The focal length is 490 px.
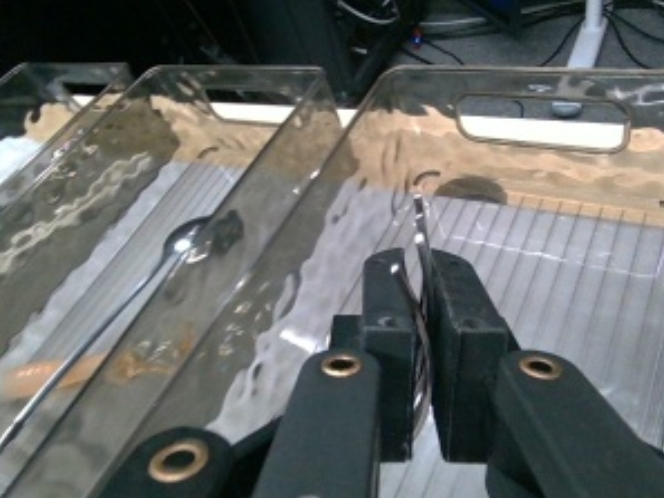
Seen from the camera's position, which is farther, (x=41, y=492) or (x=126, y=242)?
(x=126, y=242)

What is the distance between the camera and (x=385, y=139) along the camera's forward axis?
268mm

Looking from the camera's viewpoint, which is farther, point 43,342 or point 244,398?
point 43,342

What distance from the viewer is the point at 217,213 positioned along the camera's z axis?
0.23 meters

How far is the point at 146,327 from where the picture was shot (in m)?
0.21

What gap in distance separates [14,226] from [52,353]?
0.08m

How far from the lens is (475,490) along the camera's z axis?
18.8cm

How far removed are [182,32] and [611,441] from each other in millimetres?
1522

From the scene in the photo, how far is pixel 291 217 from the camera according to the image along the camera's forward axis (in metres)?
0.21

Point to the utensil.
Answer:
(421, 224)

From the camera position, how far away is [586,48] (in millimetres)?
1284

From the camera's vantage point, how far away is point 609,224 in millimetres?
239

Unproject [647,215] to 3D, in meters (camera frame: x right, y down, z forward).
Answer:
(0.159, -0.017, 0.234)

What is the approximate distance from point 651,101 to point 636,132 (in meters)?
0.02

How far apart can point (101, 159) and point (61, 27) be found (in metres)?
0.98

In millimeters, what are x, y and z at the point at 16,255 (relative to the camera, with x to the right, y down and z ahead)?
(-198, 4, 319)

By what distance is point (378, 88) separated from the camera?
251mm

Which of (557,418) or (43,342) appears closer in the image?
(557,418)
